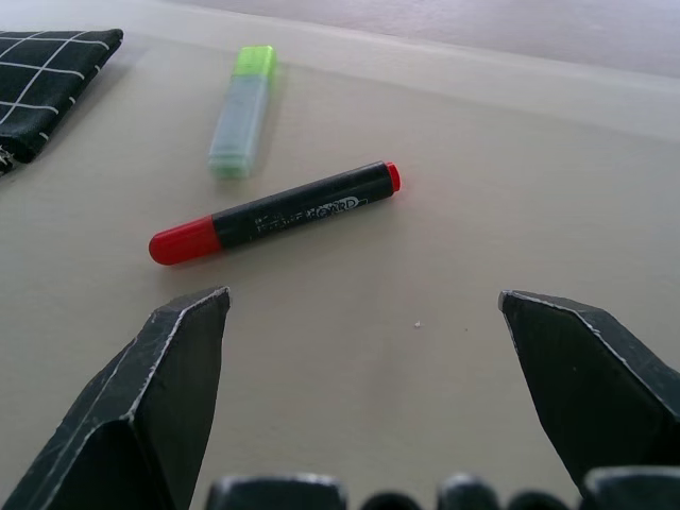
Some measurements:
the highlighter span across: 23 millimeters
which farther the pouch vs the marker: the pouch
